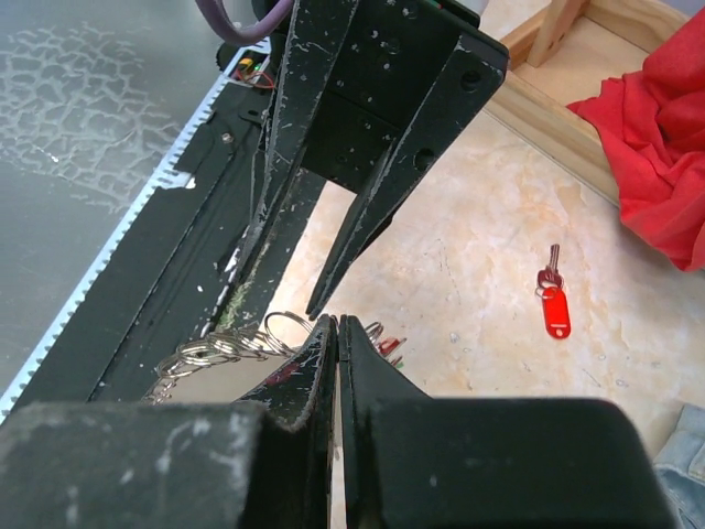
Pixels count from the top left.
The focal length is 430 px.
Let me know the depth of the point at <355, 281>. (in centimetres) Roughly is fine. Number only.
40
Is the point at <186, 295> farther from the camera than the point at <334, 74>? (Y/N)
Y
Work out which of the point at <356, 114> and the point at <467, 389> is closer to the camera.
point at <356, 114>
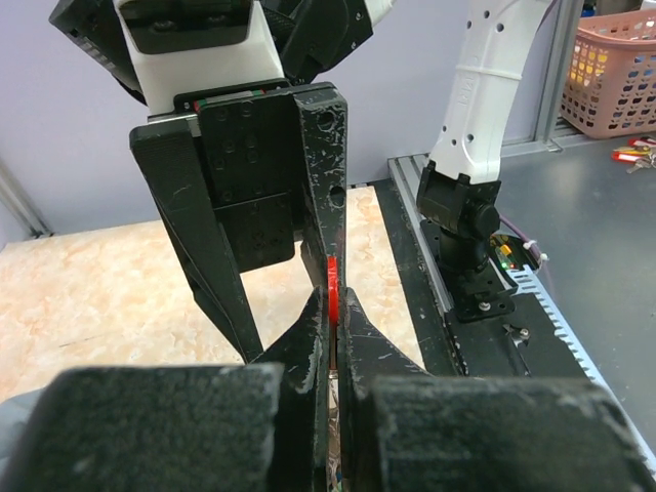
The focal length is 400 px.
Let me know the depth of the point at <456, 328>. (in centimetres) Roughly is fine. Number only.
47
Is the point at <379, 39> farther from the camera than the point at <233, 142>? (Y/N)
Y
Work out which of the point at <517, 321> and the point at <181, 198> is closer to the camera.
point at <181, 198>
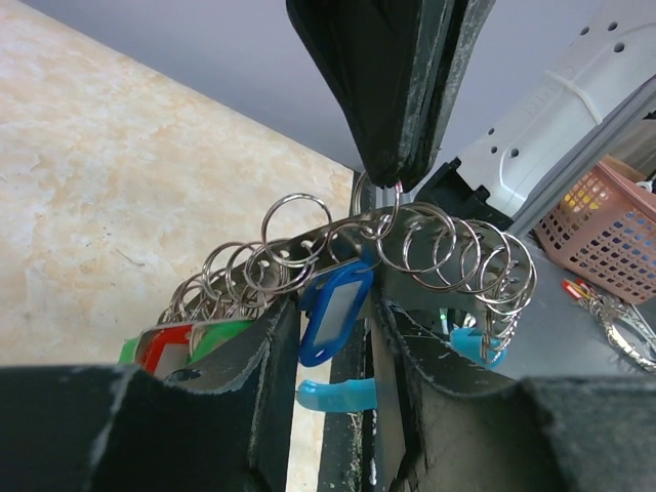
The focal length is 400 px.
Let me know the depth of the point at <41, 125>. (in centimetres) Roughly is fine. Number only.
39
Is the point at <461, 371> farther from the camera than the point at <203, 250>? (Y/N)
N
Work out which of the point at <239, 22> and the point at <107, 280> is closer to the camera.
point at <107, 280>
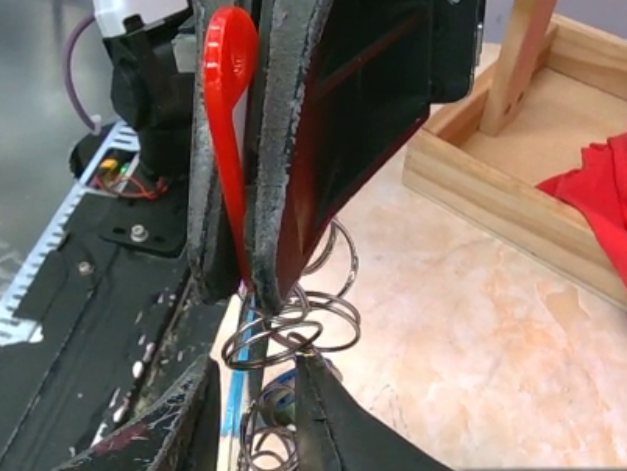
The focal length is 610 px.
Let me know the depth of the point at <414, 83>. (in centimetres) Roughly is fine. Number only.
14
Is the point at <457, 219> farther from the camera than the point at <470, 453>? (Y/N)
Y
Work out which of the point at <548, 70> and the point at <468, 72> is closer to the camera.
point at <468, 72>
